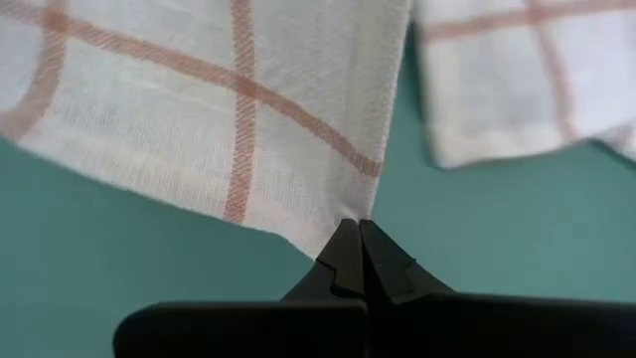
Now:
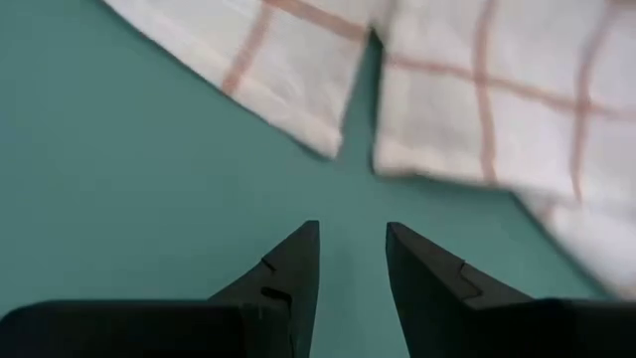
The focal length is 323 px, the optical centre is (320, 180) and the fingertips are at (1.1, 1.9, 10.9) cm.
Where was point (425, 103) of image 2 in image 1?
[479, 72]
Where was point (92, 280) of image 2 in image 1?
out of view
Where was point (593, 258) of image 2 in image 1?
out of view
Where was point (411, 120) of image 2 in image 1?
[467, 99]
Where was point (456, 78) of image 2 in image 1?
[508, 27]
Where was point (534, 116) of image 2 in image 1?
[604, 35]
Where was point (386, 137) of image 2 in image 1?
[441, 128]
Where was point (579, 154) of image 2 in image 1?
out of view
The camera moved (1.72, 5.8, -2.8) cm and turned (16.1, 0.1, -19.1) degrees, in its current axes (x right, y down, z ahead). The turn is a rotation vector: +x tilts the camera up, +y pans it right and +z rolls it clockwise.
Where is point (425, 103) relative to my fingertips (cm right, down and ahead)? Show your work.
Same point in image 1: (479, 72)
Lens distortion: small
Corrected for the turn = (479, 72) rotated by (-16.1, -0.1, 19.1) degrees = (485, 220)
Parallax in y = 220 - 103 = 117 px
Pixels from centre = 220 - 180 = 40 px
Depth = (focal length * move down - pixels from centre * move ahead) / parallax = (323 * 5.8 - 40 * (-2.8)) / 117 = (1873.4 - (-112)) / 117 = 1985.4 / 117 = 17.0 cm
Right of the camera = (x - centre x) * depth / focal length = (425 - 320) * 17.0 / 323 = 5.5 cm
Down from the camera = (y - centre y) * depth / focal length = (103 - 180) * 17.0 / 323 = -4.1 cm
Offset = (right, down, depth) - fingertips = (5.5, -4.1, 17.0) - (1.1, 1.9, 10.9) = (4.4, -6.0, 6.1) cm
Between the fingers? no
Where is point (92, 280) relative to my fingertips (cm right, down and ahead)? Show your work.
Same point in image 1: out of view, so can't triangulate
Depth: about 12.7 cm
Right of the camera: about -9.1 cm
Down from the camera: about 4.0 cm
Offset = (right, down, depth) - fingertips = (-9.1, 4.0, 12.7) - (1.1, 1.9, 10.9) = (-10.2, 2.1, 1.8) cm
Between the fingers? no
